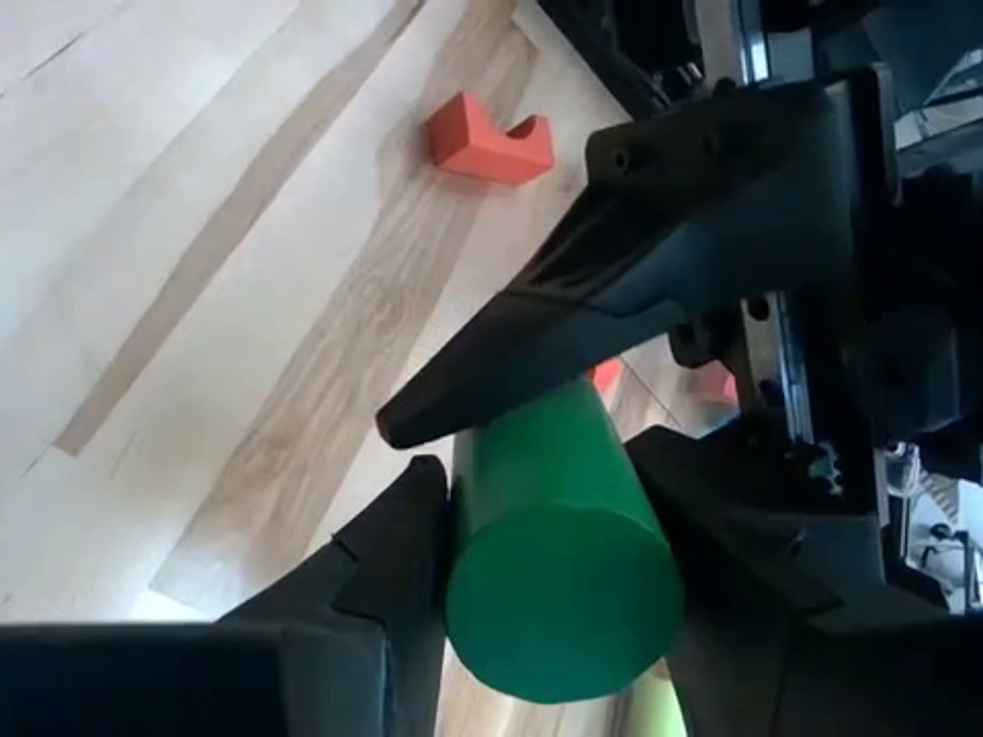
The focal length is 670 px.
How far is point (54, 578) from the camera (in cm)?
21.0
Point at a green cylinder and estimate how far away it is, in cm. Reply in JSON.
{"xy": [566, 582], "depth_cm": 8.0}
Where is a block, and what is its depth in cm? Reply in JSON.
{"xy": [480, 152], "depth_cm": 33.5}
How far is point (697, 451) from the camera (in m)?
0.155
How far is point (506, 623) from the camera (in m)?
0.081
